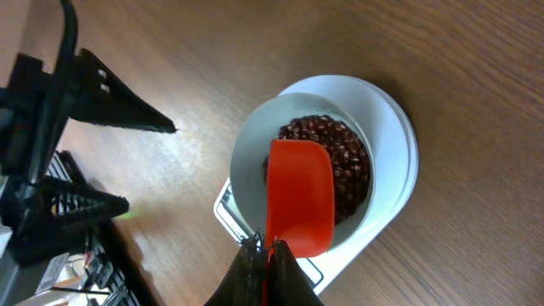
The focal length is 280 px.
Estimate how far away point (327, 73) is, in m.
0.278
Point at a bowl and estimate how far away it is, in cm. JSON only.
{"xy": [290, 106], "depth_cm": 22.6}
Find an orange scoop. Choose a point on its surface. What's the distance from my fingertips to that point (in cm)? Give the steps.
Where the fingertips would meet: pixel (269, 253), depth ~ 9.5 cm
Orange scoop: pixel (299, 179), depth ~ 11.8 cm
Forward = object depth - fingertip depth = 11.8 - 9.5 = 2.3 cm
Right of the fingertips ~ 1.3 cm
Down from the fingertips ~ -2.3 cm
Distance = sqrt(forward**2 + right**2 + down**2) = sqrt(2.3**2 + 1.3**2 + (-2.3)**2) = 3.5 cm
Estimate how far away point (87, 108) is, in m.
0.162
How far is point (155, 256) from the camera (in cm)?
43.6
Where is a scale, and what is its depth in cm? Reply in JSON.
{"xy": [380, 117], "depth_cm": 21.5}
